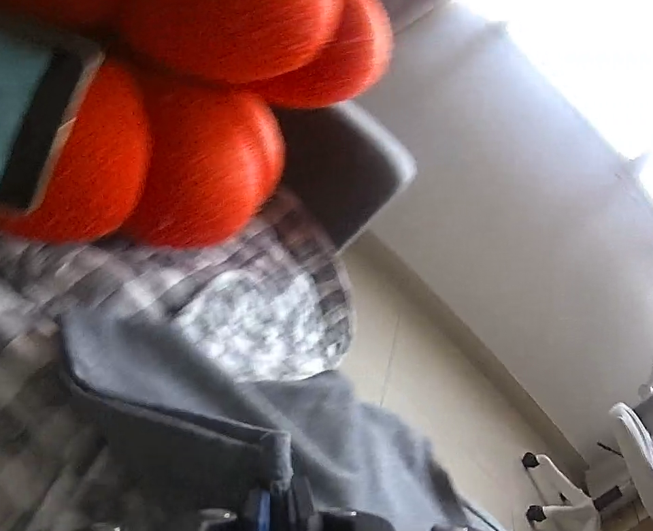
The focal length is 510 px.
Of the spot at (574, 408) and the spot at (527, 88), the camera is farther from the spot at (574, 408).
The extra depth of the spot at (391, 252) over the spot at (307, 306) is 1.54 meters.
The scene depth at the spot at (551, 170) is 1.83 meters.
In camera coordinates, the spot at (377, 356) has a depth of 1.44 meters.
The depth of the spot at (515, 116) is 1.81 meters.
From the spot at (307, 306) to the spot at (391, 252) it is 1.57 meters.
